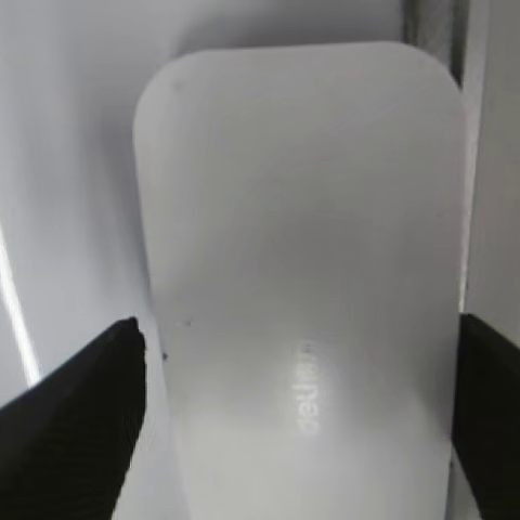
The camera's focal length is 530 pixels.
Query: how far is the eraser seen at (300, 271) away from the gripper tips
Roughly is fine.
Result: 0.03 metres.
